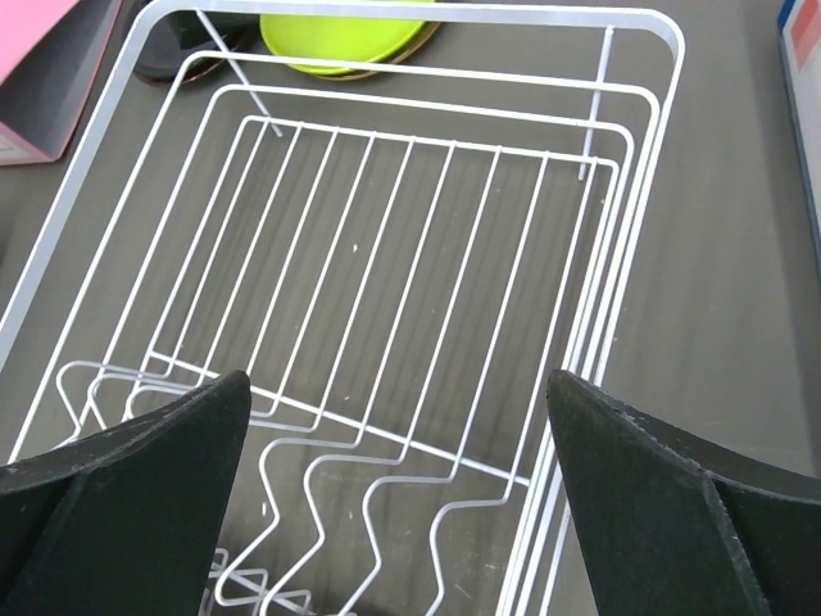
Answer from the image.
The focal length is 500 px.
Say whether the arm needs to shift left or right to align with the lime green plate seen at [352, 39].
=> left
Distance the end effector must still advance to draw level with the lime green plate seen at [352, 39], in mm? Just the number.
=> 359
